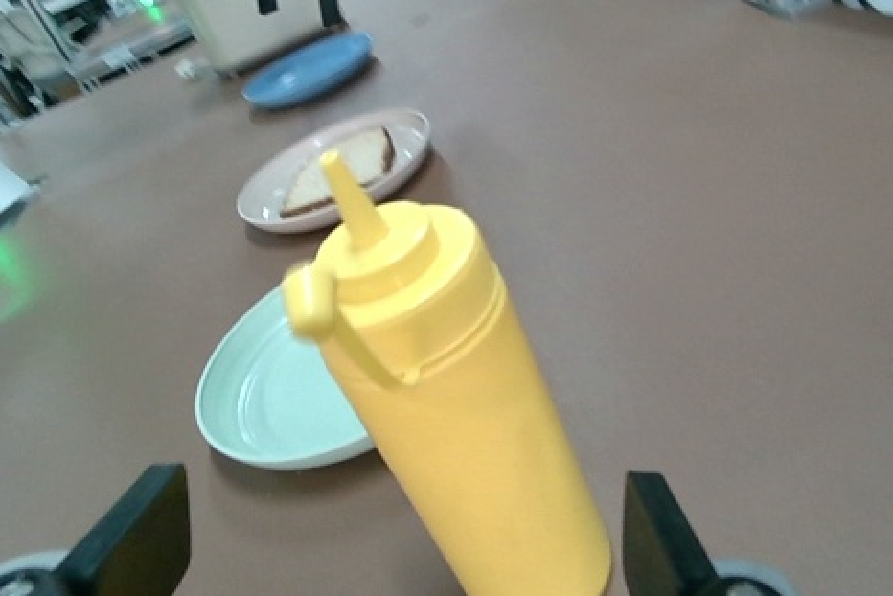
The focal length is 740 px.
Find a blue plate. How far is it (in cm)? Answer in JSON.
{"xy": [305, 73], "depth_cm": 105.2}
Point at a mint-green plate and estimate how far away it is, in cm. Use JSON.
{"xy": [259, 405], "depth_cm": 45.4}
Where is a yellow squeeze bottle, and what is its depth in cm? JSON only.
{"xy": [449, 388], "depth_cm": 21.7}
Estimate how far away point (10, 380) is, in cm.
62.4
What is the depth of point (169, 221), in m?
0.803
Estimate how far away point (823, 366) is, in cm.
33.9
